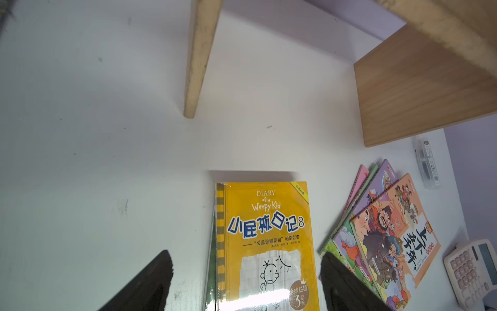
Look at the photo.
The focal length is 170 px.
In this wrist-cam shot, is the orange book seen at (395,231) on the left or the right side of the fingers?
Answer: The answer is right.
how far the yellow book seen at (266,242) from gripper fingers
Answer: 14.5 centimeters from the fingertips.
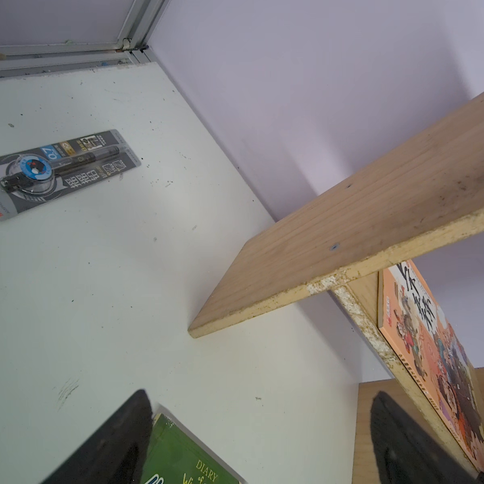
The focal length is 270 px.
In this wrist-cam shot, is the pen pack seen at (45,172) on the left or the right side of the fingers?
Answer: The answer is left.
